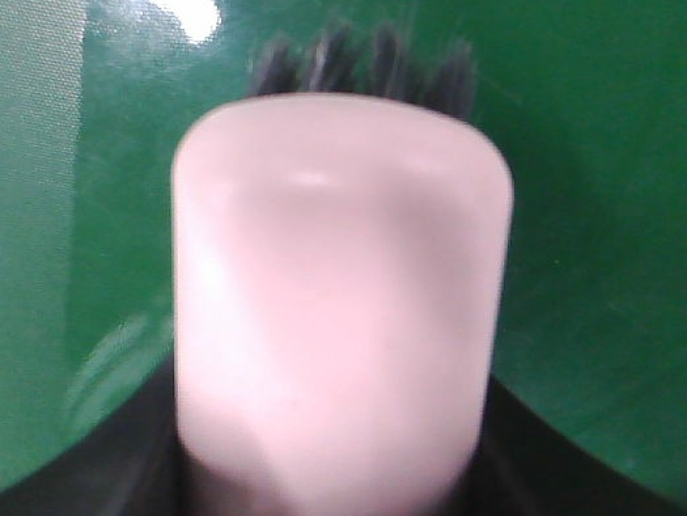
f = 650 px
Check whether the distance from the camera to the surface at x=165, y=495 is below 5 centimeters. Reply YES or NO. NO.
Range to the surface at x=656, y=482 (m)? ~0.250 meters.
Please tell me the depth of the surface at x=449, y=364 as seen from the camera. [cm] ~8.7 centimeters.
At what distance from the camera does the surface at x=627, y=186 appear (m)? ~0.208 meters.
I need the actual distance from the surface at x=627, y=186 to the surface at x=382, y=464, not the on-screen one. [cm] ~15.6 centimeters.
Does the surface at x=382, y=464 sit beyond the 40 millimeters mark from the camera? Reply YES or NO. YES.
